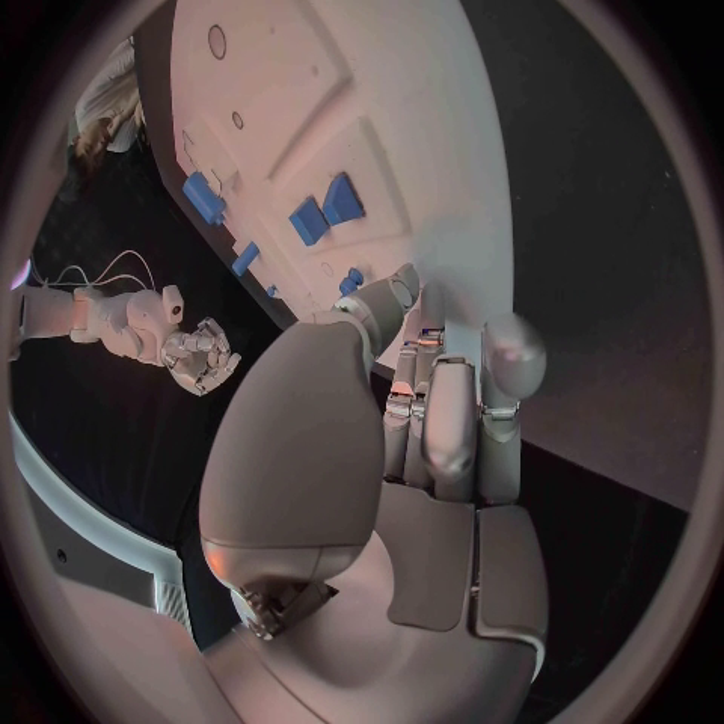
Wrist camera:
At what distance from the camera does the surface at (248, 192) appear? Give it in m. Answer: That's 0.168 metres.
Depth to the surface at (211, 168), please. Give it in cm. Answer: 12.8 centimetres.
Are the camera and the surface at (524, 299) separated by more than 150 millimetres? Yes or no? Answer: no
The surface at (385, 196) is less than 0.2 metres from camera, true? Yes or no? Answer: yes
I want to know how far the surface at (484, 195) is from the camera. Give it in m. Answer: The surface at (484, 195) sits about 0.068 metres away.
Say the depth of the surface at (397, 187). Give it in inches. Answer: That's 3.5 inches.
